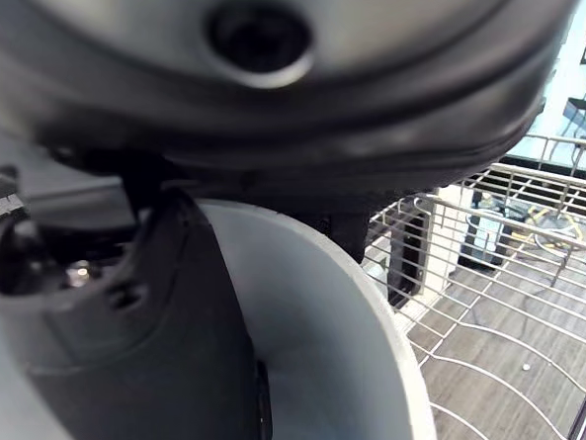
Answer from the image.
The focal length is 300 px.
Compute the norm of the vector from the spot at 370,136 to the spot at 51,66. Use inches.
Around 2 inches.
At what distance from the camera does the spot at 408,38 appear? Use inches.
About 2 inches.
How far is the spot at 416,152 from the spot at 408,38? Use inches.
Just about 1 inch.
